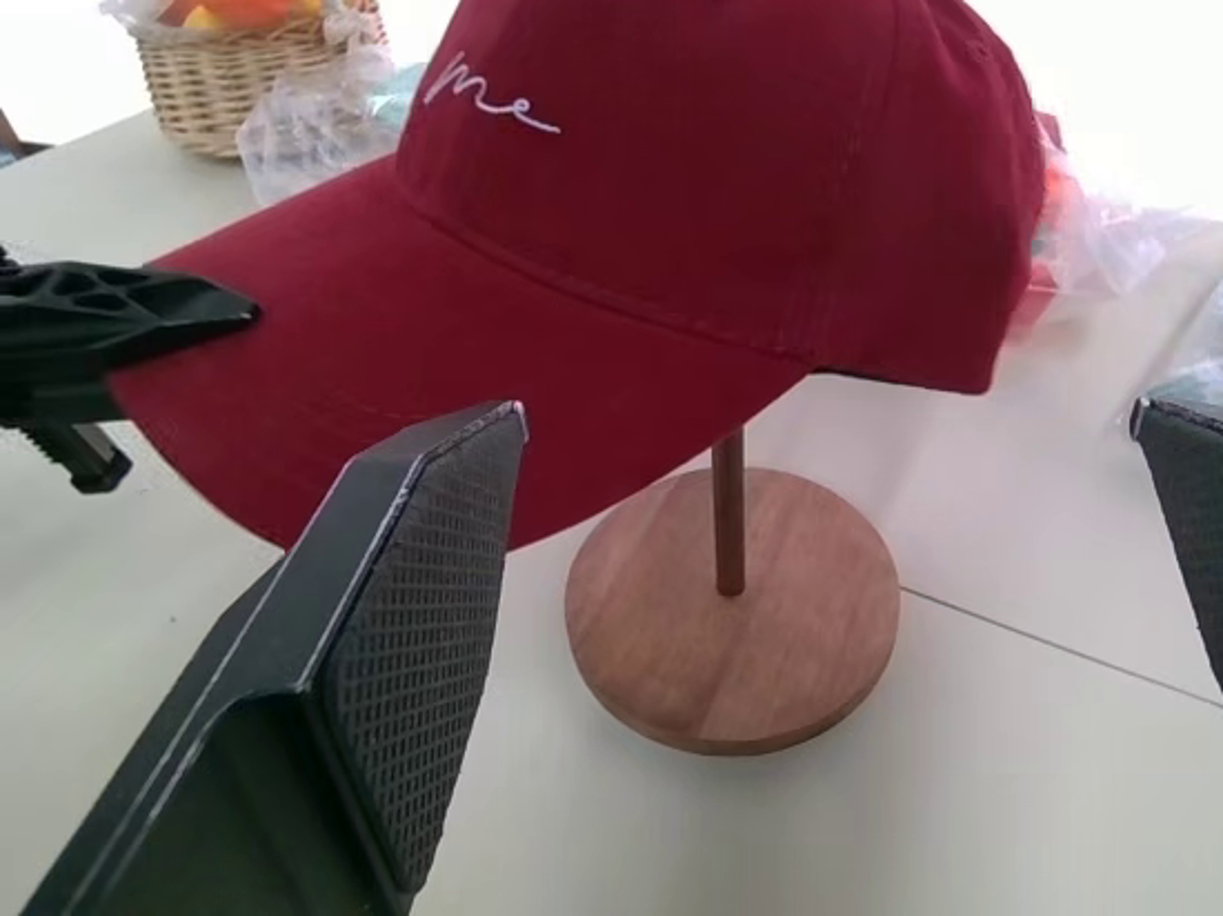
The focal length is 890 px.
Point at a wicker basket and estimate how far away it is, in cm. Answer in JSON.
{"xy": [234, 61], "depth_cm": 67.2}
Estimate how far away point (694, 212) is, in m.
0.194
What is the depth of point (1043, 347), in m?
0.502
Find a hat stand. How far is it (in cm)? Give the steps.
Position in the image: (732, 603)
Opposite edges: (565, 611), (899, 611)
Apparent size = 899 - 565 = 334 px
True size ~ 13.3 cm
Depth = focal length * true size / apparent size = 890 * 13.3 / 334 = 35.4 cm
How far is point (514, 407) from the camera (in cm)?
10.0
